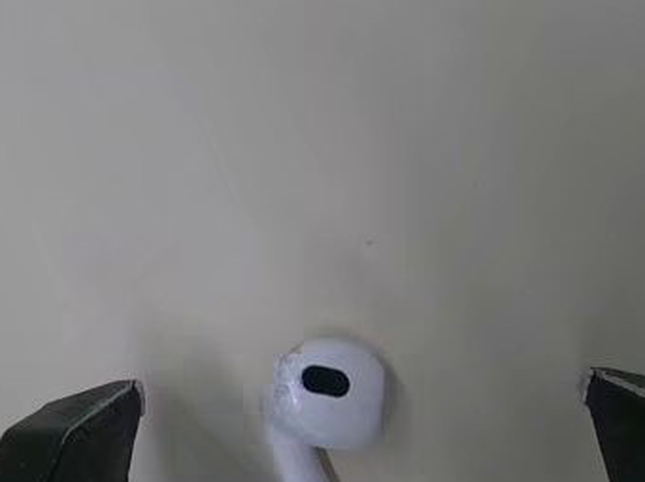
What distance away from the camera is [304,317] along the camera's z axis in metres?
0.10

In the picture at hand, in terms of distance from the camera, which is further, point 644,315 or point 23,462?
point 644,315

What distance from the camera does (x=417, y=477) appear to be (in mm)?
103

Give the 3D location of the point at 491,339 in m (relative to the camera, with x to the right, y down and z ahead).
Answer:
(0.023, 0.014, 0.102)

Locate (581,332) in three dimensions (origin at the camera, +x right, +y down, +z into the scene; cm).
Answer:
(3.6, 1.3, 10.1)

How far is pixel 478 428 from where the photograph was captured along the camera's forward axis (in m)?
0.10

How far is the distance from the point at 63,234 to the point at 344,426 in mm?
48

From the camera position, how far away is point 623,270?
10.0 cm

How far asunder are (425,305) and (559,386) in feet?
0.07

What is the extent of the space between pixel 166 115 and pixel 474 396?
0.06 metres

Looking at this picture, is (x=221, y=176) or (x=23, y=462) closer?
(x=23, y=462)

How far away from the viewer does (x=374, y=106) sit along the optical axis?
0.10 metres

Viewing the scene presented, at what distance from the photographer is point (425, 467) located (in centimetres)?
10.3

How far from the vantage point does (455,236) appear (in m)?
0.10

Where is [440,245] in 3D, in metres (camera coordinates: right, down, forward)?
(0.016, 0.001, 0.101)

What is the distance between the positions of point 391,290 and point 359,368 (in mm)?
12

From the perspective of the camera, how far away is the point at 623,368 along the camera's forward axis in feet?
0.33

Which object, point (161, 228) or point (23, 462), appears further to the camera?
point (161, 228)

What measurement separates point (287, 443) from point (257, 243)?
2.8 cm

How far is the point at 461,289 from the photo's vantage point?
10.1 centimetres

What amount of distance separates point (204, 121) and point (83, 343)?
0.118ft
